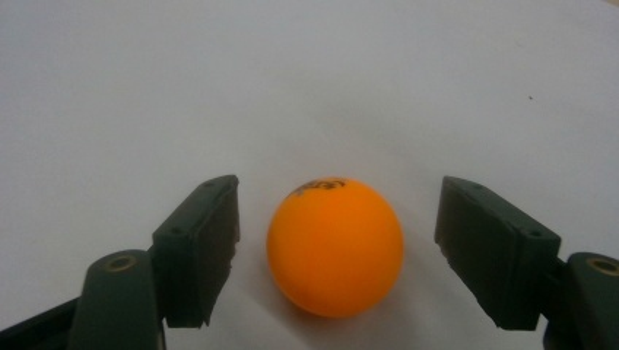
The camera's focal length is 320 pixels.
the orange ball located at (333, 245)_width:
3.9 cm
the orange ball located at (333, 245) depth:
8.4 cm
